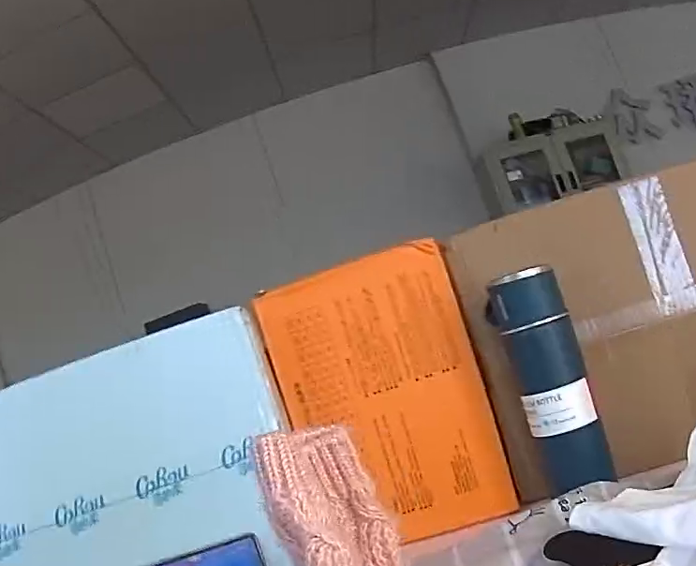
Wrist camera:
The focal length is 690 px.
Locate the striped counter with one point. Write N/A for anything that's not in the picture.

N/A

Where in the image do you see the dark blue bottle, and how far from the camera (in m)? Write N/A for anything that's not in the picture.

(548, 386), 0.6 m

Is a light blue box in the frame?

Yes.

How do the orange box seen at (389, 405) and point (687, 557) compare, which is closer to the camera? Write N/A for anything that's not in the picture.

Point (687, 557).

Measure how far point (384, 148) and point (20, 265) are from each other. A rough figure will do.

About 2.5 m.

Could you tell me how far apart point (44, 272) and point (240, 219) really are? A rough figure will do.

About 1.4 m.

